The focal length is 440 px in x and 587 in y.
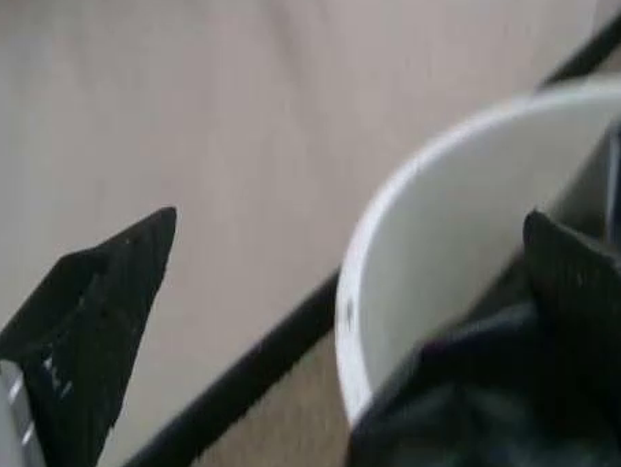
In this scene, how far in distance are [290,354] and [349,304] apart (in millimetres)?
356

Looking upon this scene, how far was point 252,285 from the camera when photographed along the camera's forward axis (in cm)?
49.4

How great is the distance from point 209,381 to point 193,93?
23.5 centimetres

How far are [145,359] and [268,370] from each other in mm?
149

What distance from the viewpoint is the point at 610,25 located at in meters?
0.854

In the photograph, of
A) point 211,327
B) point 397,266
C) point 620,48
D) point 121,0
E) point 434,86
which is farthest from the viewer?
point 620,48

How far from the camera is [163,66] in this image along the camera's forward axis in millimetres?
380

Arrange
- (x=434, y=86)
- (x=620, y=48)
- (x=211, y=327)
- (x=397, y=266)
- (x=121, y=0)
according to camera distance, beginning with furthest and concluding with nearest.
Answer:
(x=620, y=48) → (x=434, y=86) → (x=211, y=327) → (x=121, y=0) → (x=397, y=266)

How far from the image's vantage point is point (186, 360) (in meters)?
0.468

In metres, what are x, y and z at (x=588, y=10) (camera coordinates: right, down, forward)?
(0.505, -0.302, 0.789)

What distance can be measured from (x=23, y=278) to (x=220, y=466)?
246 millimetres

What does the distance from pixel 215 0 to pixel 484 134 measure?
256 mm

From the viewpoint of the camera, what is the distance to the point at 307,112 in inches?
18.96

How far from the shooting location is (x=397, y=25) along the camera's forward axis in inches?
20.65

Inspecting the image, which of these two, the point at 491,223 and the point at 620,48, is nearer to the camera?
the point at 491,223

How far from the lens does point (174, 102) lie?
0.393 metres

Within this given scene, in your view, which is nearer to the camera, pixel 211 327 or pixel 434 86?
pixel 211 327

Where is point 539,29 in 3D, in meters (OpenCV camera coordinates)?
(0.370, -0.246, 0.705)

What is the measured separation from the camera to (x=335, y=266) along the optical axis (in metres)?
0.564

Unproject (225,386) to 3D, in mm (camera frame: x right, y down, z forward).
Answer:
(-95, 128, 500)

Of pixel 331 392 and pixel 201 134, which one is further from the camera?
pixel 331 392

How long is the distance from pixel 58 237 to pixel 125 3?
0.152 m

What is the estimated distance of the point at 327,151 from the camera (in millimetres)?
512
